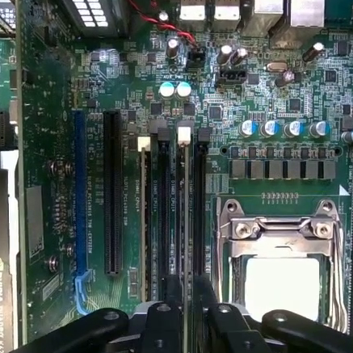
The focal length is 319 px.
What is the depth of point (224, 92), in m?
0.181
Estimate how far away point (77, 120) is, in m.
0.170
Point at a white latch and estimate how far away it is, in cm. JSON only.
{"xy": [144, 143], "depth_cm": 16.1}
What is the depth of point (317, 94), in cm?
18.2
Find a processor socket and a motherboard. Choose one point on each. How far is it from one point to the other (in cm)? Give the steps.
Processor socket: at (280, 265), depth ≈ 17.9 cm
Motherboard: at (286, 96), depth ≈ 18.1 cm
Gap across the image ≈ 9.6 cm
Depth gap = 18.1 - 17.9 = 0.2 cm
Total distance = √(gap across the image² + depth gap²) = √(9.6² + 0.2²) = 9.6 cm
